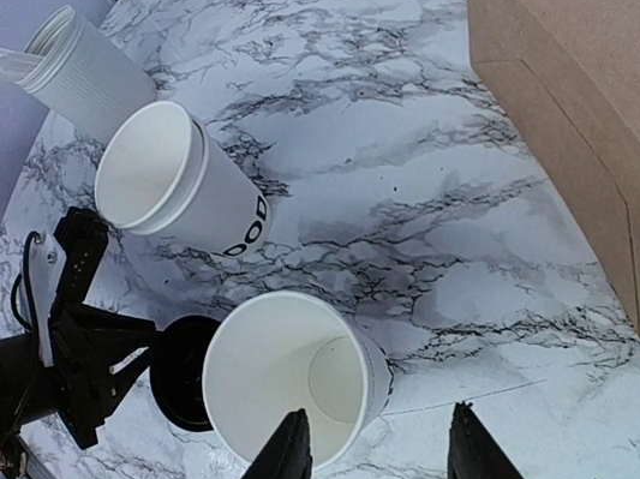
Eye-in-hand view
[request] Find the left/right offset of the cup @ (185, 169) relative to the tips of the gripper. [mm] No need to be exact. Number only. Use signs: + is right.
[reply] -107
[request] In this picture, the brown bag @ (620, 46) is left of the gripper or right?
[reply] right
[request] how far forward along the gripper's axis is the black lid @ (180, 349) relative to the finger tips
[mm] No need to be exact. Number only.
[reply] 159
